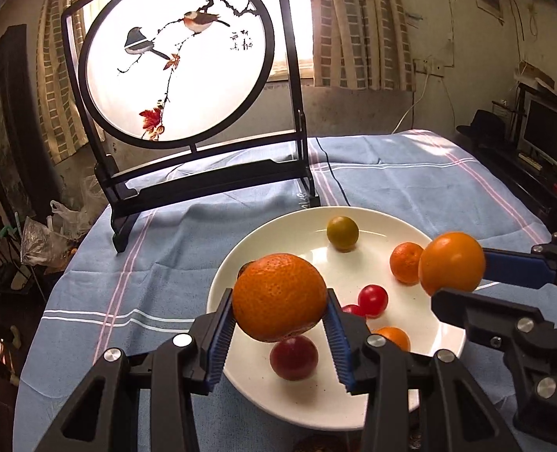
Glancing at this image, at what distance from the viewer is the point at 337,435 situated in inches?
5.22

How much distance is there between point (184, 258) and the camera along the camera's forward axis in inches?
12.47

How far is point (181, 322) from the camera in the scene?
23.8 centimetres

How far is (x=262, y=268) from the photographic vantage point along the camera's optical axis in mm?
99

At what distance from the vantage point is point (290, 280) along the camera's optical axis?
0.095 m

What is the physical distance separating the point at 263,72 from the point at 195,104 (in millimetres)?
110

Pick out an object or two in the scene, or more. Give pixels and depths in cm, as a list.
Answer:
- blue striped cloth [418, 174]: 41.9 cm
- black-framed bird screen [203, 182]: 38.6 cm
- white plate [243, 248]: 27.2 cm

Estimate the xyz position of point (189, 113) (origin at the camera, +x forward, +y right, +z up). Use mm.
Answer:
(314, -133, 170)

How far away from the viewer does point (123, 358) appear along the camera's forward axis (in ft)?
0.194

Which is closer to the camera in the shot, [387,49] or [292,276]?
[292,276]

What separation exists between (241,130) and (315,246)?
867 millimetres

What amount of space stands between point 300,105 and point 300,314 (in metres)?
0.319

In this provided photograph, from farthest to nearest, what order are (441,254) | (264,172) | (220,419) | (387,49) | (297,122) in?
(387,49) > (264,172) > (297,122) > (220,419) > (441,254)

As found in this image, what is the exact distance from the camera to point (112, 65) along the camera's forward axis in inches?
9.00

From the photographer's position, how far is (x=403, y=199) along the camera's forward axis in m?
0.361

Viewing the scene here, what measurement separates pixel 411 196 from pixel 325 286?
341mm

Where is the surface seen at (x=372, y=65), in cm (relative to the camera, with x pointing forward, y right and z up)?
(70.7, 35.1, 60.7)

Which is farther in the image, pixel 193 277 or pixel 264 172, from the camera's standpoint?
pixel 264 172
